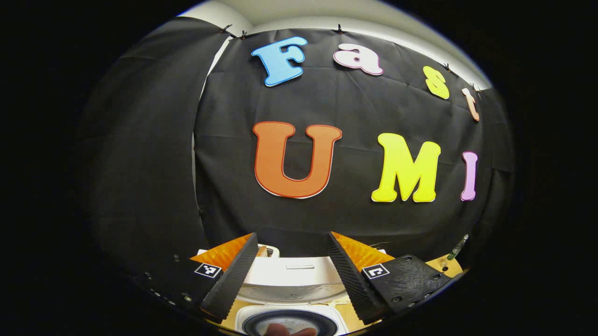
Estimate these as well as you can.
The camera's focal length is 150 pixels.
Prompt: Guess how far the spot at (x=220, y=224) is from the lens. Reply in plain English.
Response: The camera is 549 mm from the spot at (x=220, y=224).

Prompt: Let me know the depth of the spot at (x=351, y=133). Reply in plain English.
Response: I'd say 494 mm.

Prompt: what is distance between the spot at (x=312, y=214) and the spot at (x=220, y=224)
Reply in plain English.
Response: About 400 mm apart.

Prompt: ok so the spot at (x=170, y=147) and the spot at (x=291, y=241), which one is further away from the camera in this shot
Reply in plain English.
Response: The spot at (x=291, y=241).

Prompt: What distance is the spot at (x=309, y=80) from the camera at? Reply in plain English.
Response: 484 mm.

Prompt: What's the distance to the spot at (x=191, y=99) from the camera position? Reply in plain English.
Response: I'd say 406 mm.

